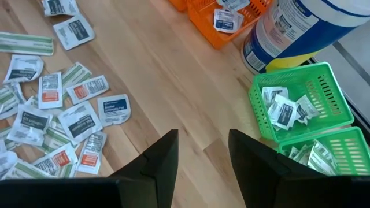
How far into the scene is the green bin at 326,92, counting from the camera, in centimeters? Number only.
33.8

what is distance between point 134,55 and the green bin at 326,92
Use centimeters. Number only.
35.9

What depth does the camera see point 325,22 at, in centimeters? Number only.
21.4

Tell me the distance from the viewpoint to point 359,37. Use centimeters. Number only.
159.3

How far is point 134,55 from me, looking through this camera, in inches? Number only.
13.5

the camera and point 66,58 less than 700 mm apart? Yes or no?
Yes

